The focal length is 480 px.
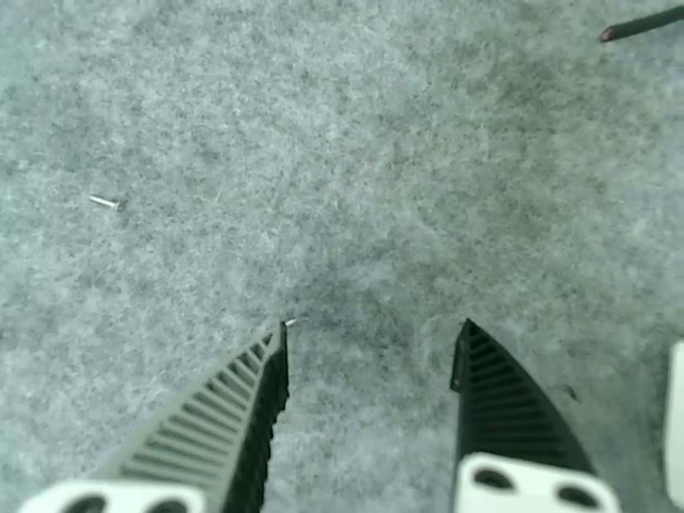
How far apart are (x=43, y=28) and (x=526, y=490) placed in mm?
158

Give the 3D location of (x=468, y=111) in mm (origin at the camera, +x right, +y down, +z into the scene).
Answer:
(36, -41, 134)

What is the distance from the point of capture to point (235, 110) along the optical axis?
13.5cm

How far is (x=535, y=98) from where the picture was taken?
0.13 meters

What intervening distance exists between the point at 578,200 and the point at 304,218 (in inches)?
3.08

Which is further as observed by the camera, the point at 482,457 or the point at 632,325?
the point at 632,325

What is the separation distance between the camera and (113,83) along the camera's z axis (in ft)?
0.44

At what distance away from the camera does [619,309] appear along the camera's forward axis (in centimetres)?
14.2

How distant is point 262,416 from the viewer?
0.319 feet

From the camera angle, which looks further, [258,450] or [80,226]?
[80,226]

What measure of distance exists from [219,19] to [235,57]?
0.01m

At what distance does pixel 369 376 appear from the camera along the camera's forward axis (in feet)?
0.47

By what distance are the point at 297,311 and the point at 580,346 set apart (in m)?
0.08

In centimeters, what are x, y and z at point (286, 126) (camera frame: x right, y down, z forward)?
(-1.5, -3.7, 13.6)

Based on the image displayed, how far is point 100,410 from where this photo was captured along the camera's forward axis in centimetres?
14.7

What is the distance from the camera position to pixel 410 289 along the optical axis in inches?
5.57

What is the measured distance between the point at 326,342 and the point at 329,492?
0.156 feet

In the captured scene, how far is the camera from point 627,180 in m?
0.14

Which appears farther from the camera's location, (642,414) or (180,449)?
(642,414)

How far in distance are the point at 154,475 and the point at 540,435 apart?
65 millimetres

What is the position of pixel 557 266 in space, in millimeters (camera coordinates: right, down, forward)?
(63, 2, 140)
